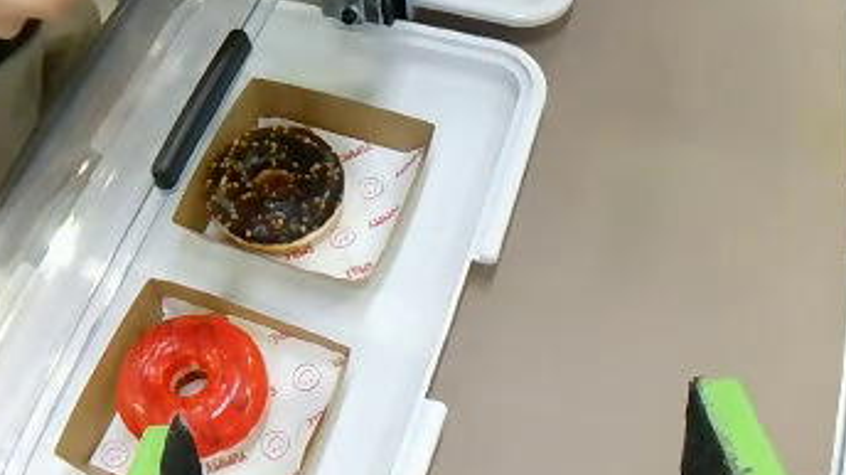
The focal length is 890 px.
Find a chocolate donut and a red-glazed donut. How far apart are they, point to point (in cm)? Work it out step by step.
Chocolate donut: pixel (274, 185), depth ≈ 59.2 cm
Red-glazed donut: pixel (185, 350), depth ≈ 52.0 cm
Difference across the image ≈ 10.8 cm
Depth difference = 59.2 - 52.0 = 7.2 cm
Distance = sqrt(difference across the image^2 + depth difference^2) = sqrt(10.8^2 + 7.2^2) = 13.0 cm
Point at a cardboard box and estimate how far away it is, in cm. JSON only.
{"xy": [94, 412], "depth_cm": 51.3}
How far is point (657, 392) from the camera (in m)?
0.52
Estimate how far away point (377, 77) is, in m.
0.66
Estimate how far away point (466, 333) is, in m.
0.56
